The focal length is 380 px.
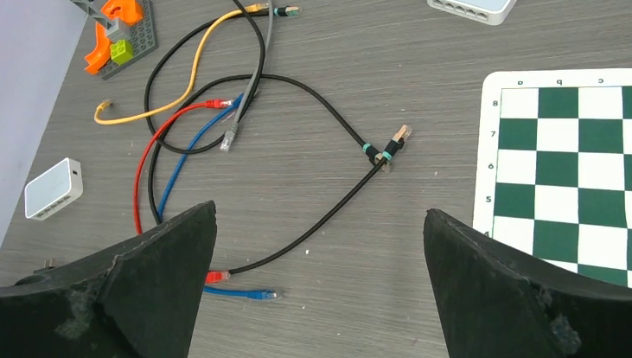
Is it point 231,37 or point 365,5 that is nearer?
point 365,5

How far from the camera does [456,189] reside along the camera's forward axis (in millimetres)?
401

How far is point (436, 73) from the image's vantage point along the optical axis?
17.77 inches

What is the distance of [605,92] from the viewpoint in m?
0.373

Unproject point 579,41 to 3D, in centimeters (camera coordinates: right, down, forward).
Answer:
(28.9, -15.0, 39.9)

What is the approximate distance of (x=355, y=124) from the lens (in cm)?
47.2

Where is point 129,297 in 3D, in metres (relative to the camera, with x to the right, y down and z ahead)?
(-0.043, 0.027, 0.087)

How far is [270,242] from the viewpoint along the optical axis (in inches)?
18.35

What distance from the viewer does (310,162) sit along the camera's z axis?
1.574 feet

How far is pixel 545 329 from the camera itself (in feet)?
0.220

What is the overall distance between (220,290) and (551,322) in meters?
0.447

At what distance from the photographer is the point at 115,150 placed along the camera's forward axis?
62.8 cm

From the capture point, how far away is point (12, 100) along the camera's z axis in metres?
0.736

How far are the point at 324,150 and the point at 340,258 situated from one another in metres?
0.137

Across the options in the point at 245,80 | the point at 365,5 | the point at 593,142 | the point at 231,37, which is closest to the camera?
the point at 593,142

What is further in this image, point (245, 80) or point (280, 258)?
point (245, 80)

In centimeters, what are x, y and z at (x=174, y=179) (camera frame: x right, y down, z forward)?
(-20.9, 0.1, 55.4)

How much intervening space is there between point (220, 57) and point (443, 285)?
0.564 meters

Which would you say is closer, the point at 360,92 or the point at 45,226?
the point at 360,92

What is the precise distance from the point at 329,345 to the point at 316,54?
379 millimetres

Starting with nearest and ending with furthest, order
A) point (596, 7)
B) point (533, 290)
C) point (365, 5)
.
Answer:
point (533, 290) → point (596, 7) → point (365, 5)

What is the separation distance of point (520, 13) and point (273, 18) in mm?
347
